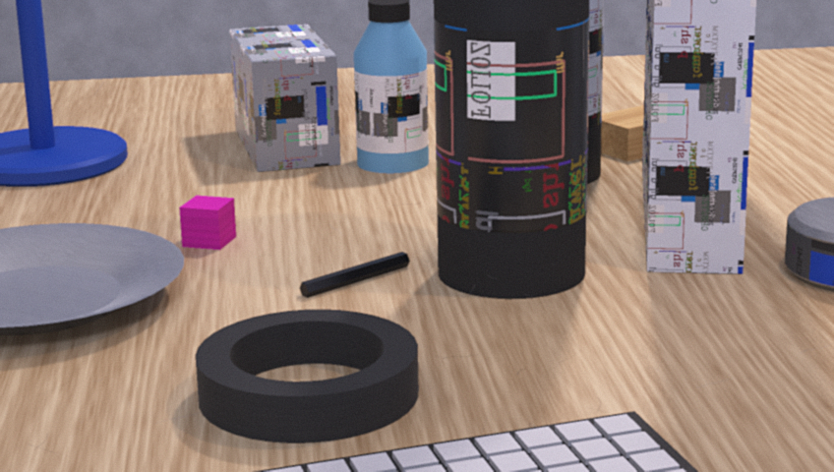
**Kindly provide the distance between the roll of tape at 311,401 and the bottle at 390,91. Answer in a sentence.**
That's roughly 0.440 metres.

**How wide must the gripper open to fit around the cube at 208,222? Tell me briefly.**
The cube at 208,222: about 0.035 metres.

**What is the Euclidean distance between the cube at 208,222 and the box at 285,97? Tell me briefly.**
Looks like 0.182 metres.

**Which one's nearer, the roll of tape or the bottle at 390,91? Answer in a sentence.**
The roll of tape is nearer.

